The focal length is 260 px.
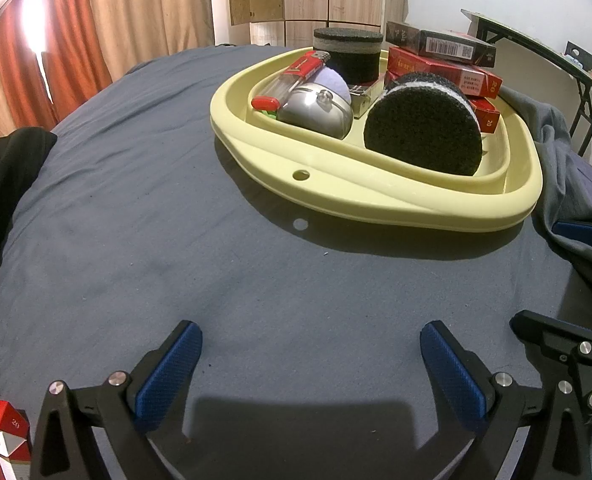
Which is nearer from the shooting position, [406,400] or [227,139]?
[406,400]

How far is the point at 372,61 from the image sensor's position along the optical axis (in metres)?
0.183

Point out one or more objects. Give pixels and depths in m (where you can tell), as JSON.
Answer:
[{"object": "silver metal case", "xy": [317, 113], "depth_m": 0.144}, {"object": "folding table", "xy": [558, 61]}, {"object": "red lighter", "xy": [296, 77], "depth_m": 0.151}, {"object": "black foam roll", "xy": [423, 130], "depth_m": 0.122}, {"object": "pale yellow tray", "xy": [398, 202], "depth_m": 0.105}]

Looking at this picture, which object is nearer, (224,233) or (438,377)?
(438,377)

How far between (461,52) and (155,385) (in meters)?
0.287

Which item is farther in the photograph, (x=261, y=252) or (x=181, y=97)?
(x=181, y=97)

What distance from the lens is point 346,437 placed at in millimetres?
81

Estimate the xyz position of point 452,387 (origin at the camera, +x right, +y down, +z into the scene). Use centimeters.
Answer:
(5.7, 5.4, 7.1)

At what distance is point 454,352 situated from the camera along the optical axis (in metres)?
0.077

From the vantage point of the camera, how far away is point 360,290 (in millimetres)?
122

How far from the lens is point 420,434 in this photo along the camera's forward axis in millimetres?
77

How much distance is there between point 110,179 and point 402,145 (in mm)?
238

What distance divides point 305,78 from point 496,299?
0.184 meters

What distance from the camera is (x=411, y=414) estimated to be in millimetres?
84

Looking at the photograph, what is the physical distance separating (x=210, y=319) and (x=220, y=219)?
6.2cm

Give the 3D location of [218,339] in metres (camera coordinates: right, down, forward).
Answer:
(-0.036, 0.046, 0.110)

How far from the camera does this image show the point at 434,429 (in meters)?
0.078

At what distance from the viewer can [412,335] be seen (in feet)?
0.348
